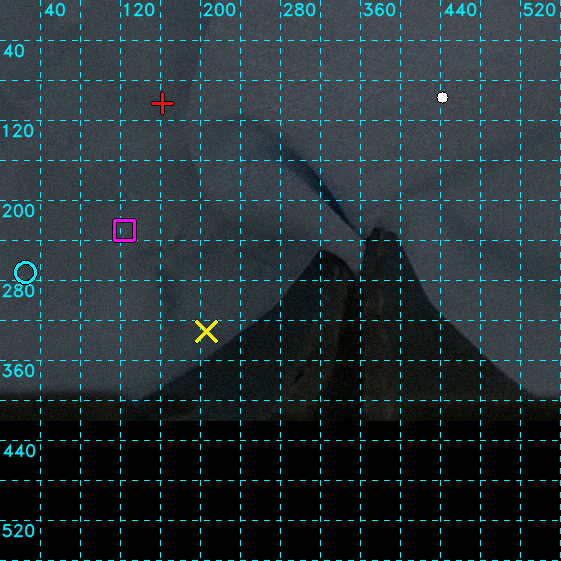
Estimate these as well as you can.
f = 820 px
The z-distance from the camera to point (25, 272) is 0.16 meters.
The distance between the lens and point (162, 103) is 0.15 meters.
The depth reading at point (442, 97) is 0.14 meters.
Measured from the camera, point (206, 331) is 0.16 meters away.
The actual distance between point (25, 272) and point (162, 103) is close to 0.04 meters.
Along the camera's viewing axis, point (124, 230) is 0.16 meters out.
